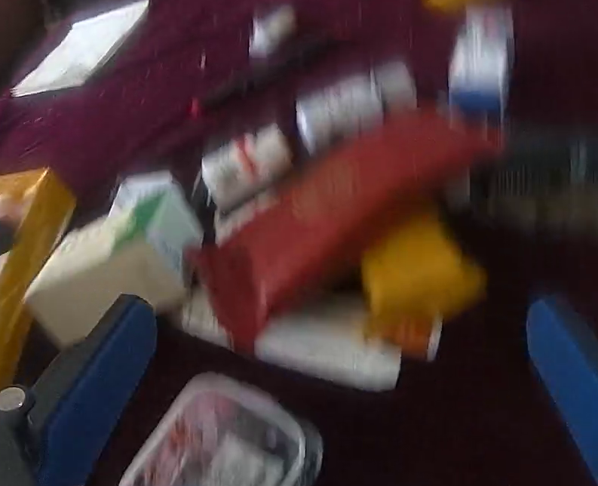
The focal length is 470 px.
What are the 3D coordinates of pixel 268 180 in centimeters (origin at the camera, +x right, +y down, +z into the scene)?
(-1.9, -3.8, 28.7)

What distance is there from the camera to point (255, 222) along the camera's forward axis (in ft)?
0.809

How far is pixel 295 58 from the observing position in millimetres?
374

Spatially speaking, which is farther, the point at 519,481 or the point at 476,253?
the point at 476,253

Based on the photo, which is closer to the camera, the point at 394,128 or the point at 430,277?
the point at 430,277

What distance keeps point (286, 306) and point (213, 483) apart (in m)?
0.093

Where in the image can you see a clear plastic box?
(219, 476)

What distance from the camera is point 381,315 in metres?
0.211

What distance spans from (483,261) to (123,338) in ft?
0.626

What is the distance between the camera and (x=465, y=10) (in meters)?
0.349

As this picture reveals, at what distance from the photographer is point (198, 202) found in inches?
12.52

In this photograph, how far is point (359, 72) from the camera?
35.2 centimetres

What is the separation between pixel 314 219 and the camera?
0.226 meters

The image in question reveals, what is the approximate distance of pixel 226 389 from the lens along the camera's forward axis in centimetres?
22.2

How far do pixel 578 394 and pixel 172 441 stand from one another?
0.192 meters

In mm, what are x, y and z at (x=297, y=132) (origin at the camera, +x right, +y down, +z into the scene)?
(-2, -81, 337)

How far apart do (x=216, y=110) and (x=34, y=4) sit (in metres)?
1.640

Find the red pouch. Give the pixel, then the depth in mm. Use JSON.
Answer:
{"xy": [348, 204], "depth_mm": 221}

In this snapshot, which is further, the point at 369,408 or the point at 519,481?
the point at 369,408
